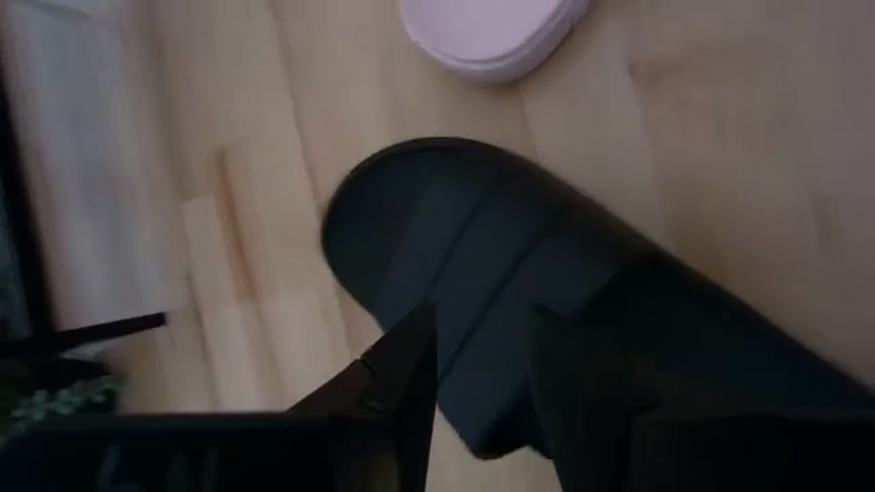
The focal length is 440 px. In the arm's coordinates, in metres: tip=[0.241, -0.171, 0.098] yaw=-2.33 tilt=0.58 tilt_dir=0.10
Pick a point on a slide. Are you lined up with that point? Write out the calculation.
Slide: at (451, 217)
Where the gripper would land: (569, 293)
Gap right in the picture ≈ -0.039 m
Gap up in the picture ≈ 0.034 m
Picture right, in the arm's axes = (cos(yaw), sin(yaw)) = (cos(-2.33), sin(-2.33)) = (-0.688, -0.725)
Picture up, in the arm's axes = (-sin(yaw), cos(yaw)) = (0.725, -0.688)
Move = gap right * picture right + gap up * picture up = -0.039 * (-0.688, -0.725) + 0.034 * (0.725, -0.688) = (0.051, 0.005) m
Goal = tip + move = (0.241, -0.171) + (0.051, 0.005) = (0.292, -0.166) m
Length of the move = sqrt(0.051^2 + 0.005^2) = 0.051 m
Lined up (within 0.02 m)? 0.051 >= 0.02, so no
